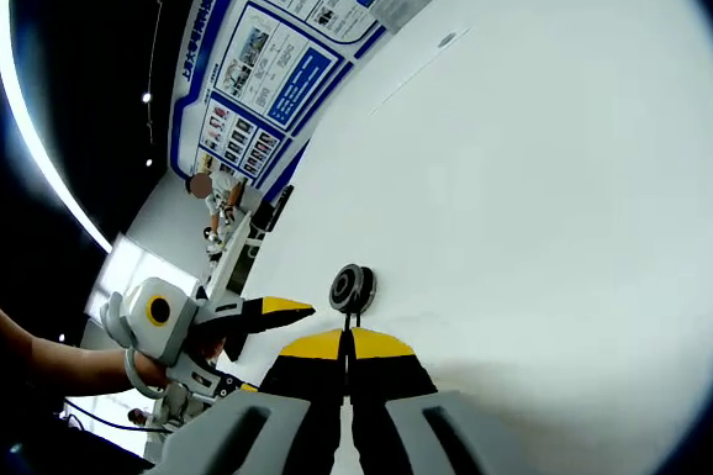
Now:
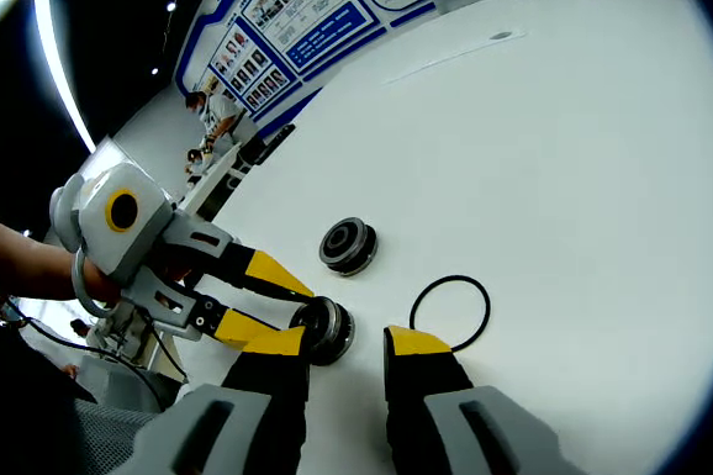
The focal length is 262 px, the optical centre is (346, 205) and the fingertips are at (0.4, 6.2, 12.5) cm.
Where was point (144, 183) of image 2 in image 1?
[170, 288]
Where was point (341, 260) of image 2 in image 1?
[347, 304]
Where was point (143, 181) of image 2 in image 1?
[169, 287]
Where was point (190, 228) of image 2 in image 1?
[213, 307]
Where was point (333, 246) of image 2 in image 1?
[339, 293]
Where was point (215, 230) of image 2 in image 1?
[233, 298]
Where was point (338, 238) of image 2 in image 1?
[341, 285]
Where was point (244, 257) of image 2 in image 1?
[258, 305]
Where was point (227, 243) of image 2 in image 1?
[242, 303]
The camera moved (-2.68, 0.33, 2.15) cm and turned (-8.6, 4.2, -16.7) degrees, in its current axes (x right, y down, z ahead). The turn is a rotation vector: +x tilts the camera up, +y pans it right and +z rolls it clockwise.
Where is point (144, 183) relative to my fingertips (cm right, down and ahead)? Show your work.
In image 1: (170, 288)
Lens distortion: too large to triangulate
Depth by eye ≈ 13.9 cm
Right of the camera ≈ -13.8 cm
Down from the camera ≈ -1.5 cm
From the fingertips = (right, down, depth) - fingertips = (-13.8, -1.5, 13.9) - (0.4, 6.2, 12.5) = (-14.2, -7.7, 1.4) cm
Is that point where the fingertips would close? no
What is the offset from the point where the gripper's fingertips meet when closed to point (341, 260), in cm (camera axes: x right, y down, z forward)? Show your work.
In image 1: (347, 304)
Lens distortion: small
With the camera's turn undone = (347, 304) rotated by (8.6, -4.2, 16.7) degrees = (306, 256)
Parallax in x = 306 - 341 = -35 px
Pixels from centre = 306 - 346 = -40 px
Depth = (focal length * move right - pixels from centre * move ahead) / parallax = (262 * (-2.68) - (-40) * 2.15) / (-35) = (-702.16 - (-86)) / (-35) = -616.16 / (-35) = 17.6 cm
Right of the camera = (x - centre x) * depth / focal length = (341 - 346) * 17.6 / 262 = -0.3 cm
Down from the camera = (y - centre y) * depth / focal length = (260 - 205) * 17.6 / 262 = 3.7 cm
From the fingertips = (right, down, depth) - fingertips = (-0.3, 3.7, 17.6) - (0.4, 6.2, 12.5) = (-0.7, -2.5, 5.1) cm
Is that point where the fingertips would close? no
